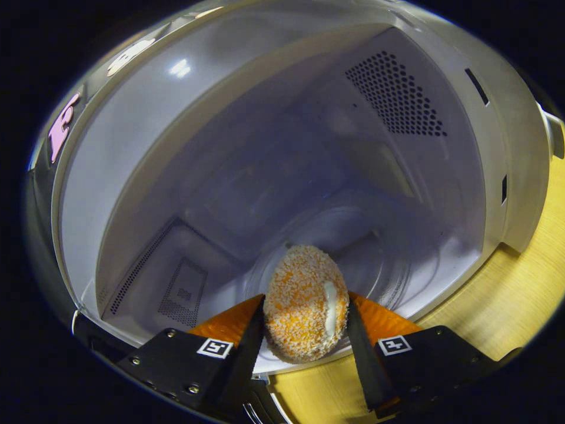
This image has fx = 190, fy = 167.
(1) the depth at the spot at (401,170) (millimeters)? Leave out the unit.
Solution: 139
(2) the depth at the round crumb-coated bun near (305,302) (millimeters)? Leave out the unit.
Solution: 98
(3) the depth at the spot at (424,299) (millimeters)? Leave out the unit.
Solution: 101
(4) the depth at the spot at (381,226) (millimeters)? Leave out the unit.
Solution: 183
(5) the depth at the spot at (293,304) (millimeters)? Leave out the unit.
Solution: 99
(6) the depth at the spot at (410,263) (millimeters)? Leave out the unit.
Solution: 133
